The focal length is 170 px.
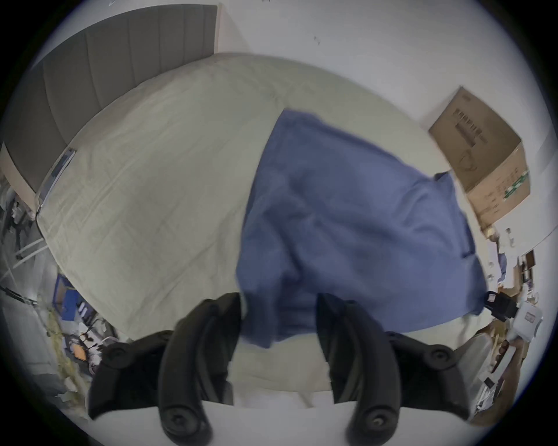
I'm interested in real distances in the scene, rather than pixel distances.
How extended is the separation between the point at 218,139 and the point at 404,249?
333mm

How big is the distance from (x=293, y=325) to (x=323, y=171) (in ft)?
0.685

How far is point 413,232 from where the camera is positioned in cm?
21.2

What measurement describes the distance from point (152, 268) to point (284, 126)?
0.998 ft

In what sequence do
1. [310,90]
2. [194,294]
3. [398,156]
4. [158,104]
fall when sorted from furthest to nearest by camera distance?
[310,90] → [398,156] → [158,104] → [194,294]

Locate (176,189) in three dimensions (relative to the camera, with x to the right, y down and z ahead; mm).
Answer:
(-133, -45, 184)

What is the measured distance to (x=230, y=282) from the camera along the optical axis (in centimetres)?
15.4

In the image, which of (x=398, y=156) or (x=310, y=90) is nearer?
(x=398, y=156)

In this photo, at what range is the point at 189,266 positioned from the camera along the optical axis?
151mm

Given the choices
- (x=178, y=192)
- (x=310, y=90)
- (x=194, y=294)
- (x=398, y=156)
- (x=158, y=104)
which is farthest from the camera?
(x=310, y=90)

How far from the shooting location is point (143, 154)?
0.653ft

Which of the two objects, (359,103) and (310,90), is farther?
(359,103)

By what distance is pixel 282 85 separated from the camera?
39.0cm

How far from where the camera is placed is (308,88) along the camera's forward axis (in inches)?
16.33

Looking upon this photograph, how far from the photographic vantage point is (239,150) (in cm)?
23.1

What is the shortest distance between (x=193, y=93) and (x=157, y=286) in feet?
1.485

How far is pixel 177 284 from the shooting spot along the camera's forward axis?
0.460ft

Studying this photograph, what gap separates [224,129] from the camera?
0.814 ft

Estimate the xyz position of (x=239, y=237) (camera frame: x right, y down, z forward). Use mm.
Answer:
(-43, 15, 175)

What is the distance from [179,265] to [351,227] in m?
0.205

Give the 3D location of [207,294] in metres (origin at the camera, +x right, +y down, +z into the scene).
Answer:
(-0.071, 0.070, 0.144)

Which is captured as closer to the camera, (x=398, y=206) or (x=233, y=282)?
(x=233, y=282)

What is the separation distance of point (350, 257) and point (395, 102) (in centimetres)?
114.8
